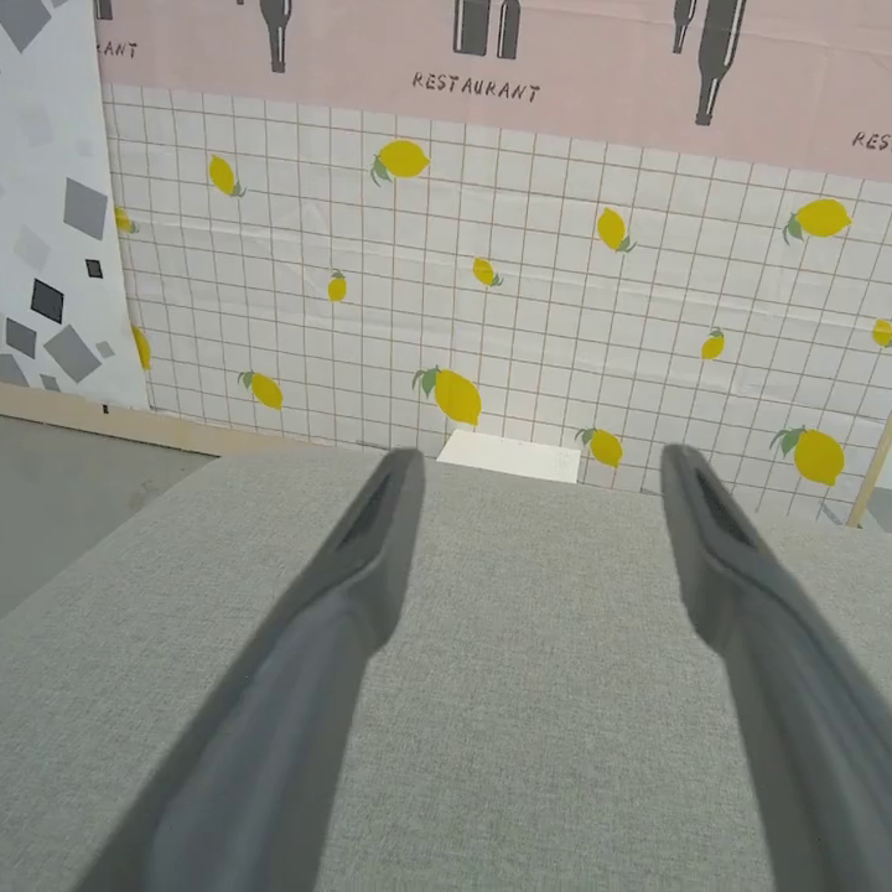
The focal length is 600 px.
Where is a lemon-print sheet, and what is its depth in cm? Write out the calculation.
Location: (610, 299)
Endpoints: (496, 434), (538, 133)
Apparent size = sqrt((538 - 496)^2 + (434 - 133)^2) = 304 px
Actual size: about 46.8 cm
Depth = focal length * actual size / apparent size = 600 * 46.8 / 304 = 92.4 cm
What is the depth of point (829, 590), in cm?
39.0
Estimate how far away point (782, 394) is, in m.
0.933
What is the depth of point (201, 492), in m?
0.455
